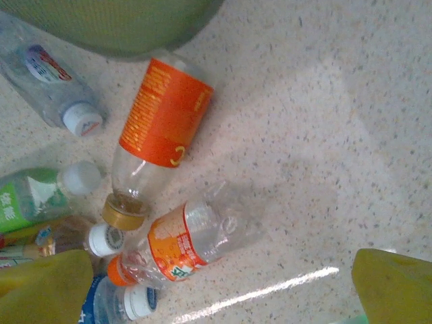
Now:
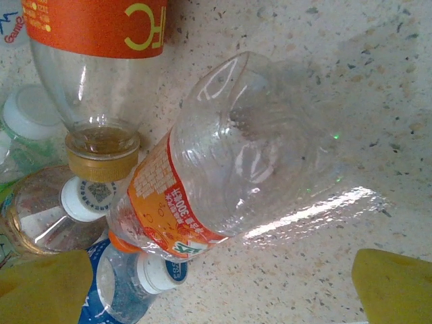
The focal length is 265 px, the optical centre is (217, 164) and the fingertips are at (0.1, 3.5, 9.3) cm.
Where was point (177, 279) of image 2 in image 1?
[152, 308]
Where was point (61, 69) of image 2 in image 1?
[128, 163]
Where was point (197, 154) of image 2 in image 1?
[200, 218]
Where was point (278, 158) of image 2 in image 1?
[237, 224]
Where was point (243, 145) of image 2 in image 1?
[224, 218]
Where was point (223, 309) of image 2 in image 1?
out of view
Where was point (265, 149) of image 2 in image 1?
[232, 220]
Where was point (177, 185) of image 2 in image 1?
[186, 233]
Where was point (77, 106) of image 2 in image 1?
[127, 181]
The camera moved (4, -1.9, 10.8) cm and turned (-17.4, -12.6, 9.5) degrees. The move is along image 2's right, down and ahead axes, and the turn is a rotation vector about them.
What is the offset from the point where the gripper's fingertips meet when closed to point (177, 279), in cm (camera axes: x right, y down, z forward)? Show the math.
In image 1: (152, 308)
Lens distortion: small
Without the rotation = (152, 308) rotated by (17.4, 12.6, -9.5) degrees = (231, 217)
Disparity in y = 217 - 279 = -62 px
Pixels from centre = 217 - 164 = 53 px
Depth = (focal length × move down - pixels from centre × move ahead) / disparity = (265 × (-1.9) - 53 × 10.8) / (-62) = (-503.5 - 572.4) / (-62) = -1075.9 / (-62) = 17.4 cm
Right of the camera = (x - centre x) × depth / focal length = (177 - 217) × 17.4 / 265 = -2.6 cm
Down from the camera = (y - centre y) × depth / focal length = (279 - 164) × 17.4 / 265 = 7.6 cm
From the fingertips = (right, down, depth) - fingertips = (-2.6, 7.6, 17.4) - (0.1, 3.5, 9.3) = (-2.7, 4.1, 8.1) cm
Between the fingers? no
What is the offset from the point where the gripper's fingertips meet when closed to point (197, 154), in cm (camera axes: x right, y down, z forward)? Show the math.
In image 1: (200, 218)
Lens distortion: small
Without the rotation = (200, 218) rotated by (17.4, 12.6, -9.5) degrees = (261, 134)
Disparity in x = 261 - 197 = 64 px
Pixels from centre = 261 - 217 = 44 px
Depth = (focal length × move right - pixels from centre × move ahead) / disparity = (265 × 4 - 44 × 10.8) / 64 = (1060 - 475.2) / 64 = 584.8 / 64 = 9.1 cm
Right of the camera = (x - centre x) × depth / focal length = (197 - 217) × 9.1 / 265 = -0.7 cm
Down from the camera = (y - centre y) × depth / focal length = (154 - 164) × 9.1 / 265 = -0.3 cm
From the fingertips = (right, down, depth) - fingertips = (-0.7, -0.3, 9.1) - (0.1, 3.5, 9.3) = (-0.8, -3.8, -0.2) cm
Between the fingers? no
